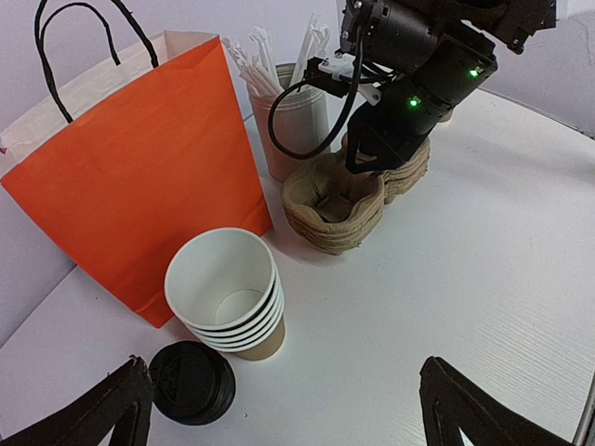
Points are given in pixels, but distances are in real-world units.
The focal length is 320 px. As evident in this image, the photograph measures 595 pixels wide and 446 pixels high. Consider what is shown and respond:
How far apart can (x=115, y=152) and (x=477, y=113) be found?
62.8 cm

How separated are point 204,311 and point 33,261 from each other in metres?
0.349

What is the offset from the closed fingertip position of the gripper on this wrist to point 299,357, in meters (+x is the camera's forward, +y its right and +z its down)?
(0.225, 0.013, 0.097)

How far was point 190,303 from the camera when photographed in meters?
0.261

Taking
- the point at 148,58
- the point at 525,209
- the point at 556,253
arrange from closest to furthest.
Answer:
1. the point at 148,58
2. the point at 556,253
3. the point at 525,209

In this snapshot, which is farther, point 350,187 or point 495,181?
point 495,181

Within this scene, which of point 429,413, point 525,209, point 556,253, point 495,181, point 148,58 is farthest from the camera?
point 495,181

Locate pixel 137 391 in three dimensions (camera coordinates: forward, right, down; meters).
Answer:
(0.081, -0.048, 0.055)

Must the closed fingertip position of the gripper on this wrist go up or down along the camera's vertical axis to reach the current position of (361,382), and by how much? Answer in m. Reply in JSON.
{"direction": "down", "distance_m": 0.116}

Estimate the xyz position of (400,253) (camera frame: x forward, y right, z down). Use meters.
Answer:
(0.379, 0.140, 0.045)

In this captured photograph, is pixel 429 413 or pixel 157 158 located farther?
pixel 157 158

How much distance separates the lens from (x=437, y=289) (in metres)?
0.339

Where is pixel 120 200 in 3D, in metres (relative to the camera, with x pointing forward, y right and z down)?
(0.240, -0.141, -0.015)

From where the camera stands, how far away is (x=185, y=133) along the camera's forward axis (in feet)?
0.851

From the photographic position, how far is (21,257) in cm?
37.3

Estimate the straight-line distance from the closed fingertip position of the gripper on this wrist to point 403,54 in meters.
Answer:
0.201

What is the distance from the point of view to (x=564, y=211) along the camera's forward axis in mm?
364

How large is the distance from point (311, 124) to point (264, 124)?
0.064 m

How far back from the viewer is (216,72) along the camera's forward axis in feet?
0.826

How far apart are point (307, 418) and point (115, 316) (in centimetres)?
28.8

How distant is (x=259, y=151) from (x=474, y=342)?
447mm

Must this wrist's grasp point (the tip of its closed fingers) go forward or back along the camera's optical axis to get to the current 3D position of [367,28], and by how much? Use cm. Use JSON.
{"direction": "forward", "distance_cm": 8.2}

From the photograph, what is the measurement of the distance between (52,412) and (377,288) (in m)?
0.470

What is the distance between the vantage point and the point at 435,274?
0.350 m

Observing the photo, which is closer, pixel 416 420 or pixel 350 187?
pixel 416 420

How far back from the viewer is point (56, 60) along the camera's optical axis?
0.314 meters

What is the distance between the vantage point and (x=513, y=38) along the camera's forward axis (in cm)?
15.2
